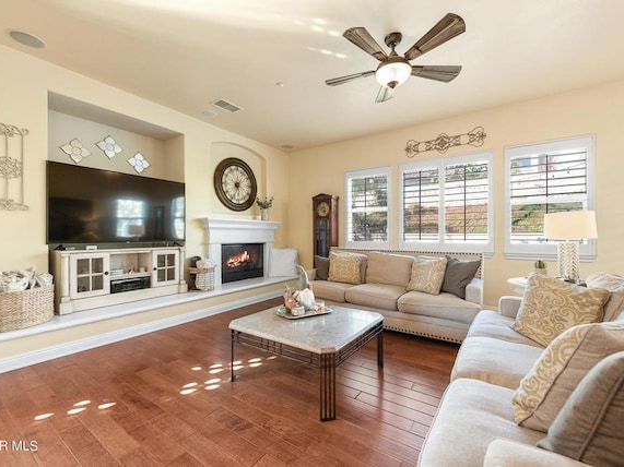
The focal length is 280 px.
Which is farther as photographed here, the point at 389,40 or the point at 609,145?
the point at 609,145

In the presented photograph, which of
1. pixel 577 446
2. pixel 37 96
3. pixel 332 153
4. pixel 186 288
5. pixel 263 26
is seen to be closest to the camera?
pixel 577 446

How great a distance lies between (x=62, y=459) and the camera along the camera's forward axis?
4.68 ft

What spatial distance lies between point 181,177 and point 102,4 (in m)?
2.20

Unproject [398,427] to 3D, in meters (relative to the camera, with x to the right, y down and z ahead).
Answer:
(0.51, 1.14, 1.68)

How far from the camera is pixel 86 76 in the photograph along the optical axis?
10.1 feet

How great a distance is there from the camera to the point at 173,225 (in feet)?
12.7

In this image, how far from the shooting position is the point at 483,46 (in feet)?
8.29

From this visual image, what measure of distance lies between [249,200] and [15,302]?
3.35 m

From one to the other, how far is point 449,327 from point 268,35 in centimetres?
320

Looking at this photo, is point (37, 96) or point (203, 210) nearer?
point (37, 96)

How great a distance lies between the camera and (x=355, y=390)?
207 cm

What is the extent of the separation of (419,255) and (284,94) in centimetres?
262

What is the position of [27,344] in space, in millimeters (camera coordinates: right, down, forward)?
(-2478, 966, 2441)

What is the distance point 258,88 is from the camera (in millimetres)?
3278

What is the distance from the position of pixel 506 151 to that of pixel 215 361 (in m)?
4.24

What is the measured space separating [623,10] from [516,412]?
3023 millimetres

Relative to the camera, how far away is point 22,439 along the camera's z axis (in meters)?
1.57

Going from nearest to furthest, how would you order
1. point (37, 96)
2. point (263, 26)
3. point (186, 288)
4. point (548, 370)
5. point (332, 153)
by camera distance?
point (548, 370)
point (263, 26)
point (37, 96)
point (186, 288)
point (332, 153)

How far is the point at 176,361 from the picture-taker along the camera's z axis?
2.51m

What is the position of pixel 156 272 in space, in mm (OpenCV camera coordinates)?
(-2029, 505, 3674)

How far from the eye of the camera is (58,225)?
287 centimetres

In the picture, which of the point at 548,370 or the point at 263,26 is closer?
the point at 548,370
